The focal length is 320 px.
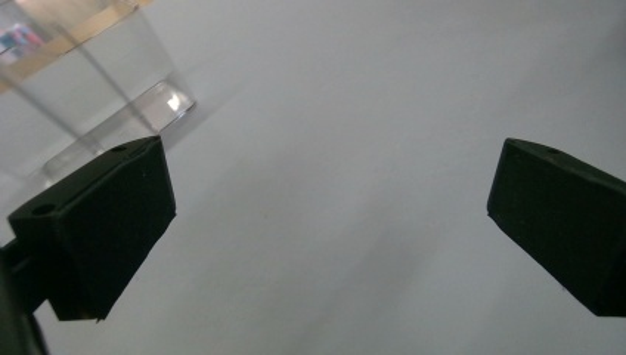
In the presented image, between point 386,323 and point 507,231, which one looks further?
point 386,323

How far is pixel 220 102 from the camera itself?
27.1 cm

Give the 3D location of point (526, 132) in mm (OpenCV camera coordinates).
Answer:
(141, -30, 210)

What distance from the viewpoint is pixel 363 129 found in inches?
9.16

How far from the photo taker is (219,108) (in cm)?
26.7

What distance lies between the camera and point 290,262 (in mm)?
190

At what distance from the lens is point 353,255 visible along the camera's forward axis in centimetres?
18.6

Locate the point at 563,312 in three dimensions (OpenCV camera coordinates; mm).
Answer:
(122, 66, 155)

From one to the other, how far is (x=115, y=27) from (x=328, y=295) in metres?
0.204

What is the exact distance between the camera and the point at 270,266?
0.190 metres

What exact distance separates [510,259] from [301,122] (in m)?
0.162

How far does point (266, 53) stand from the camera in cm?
29.6

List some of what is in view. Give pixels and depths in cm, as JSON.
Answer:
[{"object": "tabletop", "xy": [355, 111], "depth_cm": 24.3}]

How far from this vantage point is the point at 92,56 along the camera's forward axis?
7.64 inches

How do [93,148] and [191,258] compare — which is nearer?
[191,258]

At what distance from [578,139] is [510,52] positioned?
0.292 ft

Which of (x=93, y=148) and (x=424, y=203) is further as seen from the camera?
(x=93, y=148)

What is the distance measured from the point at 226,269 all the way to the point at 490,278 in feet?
0.486
